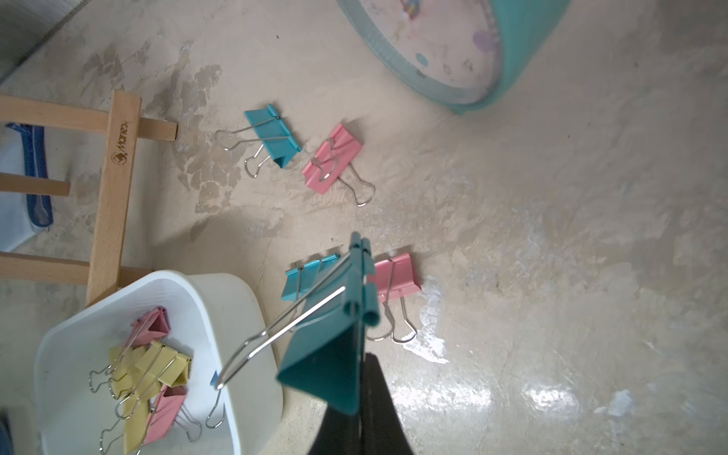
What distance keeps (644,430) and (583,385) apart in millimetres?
33

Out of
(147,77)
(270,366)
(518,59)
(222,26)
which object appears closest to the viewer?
(518,59)

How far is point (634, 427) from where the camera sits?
0.148 meters

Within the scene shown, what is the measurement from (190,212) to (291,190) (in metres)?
0.129

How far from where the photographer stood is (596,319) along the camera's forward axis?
0.156 metres

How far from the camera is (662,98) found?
0.148m

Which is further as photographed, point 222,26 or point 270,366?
point 222,26

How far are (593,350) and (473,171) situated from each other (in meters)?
0.126

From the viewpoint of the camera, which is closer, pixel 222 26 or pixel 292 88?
pixel 292 88

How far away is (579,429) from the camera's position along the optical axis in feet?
0.516

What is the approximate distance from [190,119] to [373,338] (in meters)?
0.286

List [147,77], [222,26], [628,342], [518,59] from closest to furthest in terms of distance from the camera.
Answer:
[518,59] → [628,342] → [222,26] → [147,77]

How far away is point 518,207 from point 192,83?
339mm

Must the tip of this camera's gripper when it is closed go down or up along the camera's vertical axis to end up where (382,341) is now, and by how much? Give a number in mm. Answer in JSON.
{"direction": "down", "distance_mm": 34}

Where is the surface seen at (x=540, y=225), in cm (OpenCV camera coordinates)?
(11.8, 0.0, 16.7)

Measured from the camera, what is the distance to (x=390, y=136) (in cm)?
20.3

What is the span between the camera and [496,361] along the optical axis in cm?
17.4

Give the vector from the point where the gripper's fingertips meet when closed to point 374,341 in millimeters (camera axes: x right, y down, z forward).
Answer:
(11, 35, 108)

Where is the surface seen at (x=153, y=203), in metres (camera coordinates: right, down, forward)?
(-0.240, -0.024, 0.297)

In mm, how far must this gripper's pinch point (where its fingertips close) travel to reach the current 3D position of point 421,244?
114

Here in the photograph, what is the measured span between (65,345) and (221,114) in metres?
0.282

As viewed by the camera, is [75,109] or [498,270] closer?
[498,270]

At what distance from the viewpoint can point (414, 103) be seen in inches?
7.75

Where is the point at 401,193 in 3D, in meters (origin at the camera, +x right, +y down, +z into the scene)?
(0.033, -0.023, 0.198)

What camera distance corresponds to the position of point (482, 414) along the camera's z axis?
176 mm

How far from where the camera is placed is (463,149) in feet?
0.602

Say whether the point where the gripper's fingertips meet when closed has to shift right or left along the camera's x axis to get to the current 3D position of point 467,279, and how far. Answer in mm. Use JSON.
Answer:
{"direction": "right", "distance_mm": 76}
